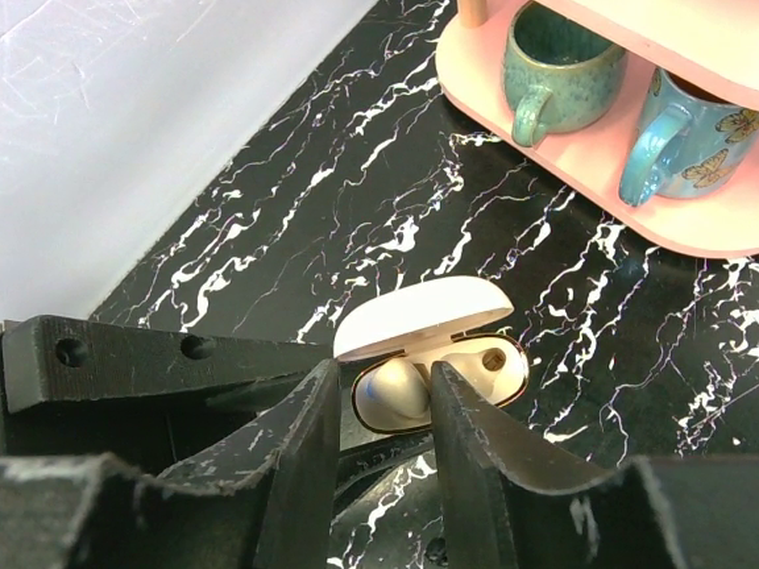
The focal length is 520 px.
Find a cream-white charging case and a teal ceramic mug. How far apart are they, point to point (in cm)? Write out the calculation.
Cream-white charging case: at (418, 323), depth ≈ 14.2 cm
Teal ceramic mug: at (562, 70), depth ≈ 40.1 cm
Offset across the image ≈ 22.9 cm
Depth offset = 40.1 - 14.2 = 25.9 cm
Distance = sqrt(offset across the image^2 + depth offset^2) = sqrt(22.9^2 + 25.9^2) = 34.6 cm
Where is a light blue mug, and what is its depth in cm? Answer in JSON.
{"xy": [696, 136], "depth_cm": 35.5}
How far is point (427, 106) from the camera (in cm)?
56.3
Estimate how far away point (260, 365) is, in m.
0.154
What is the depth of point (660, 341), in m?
0.421
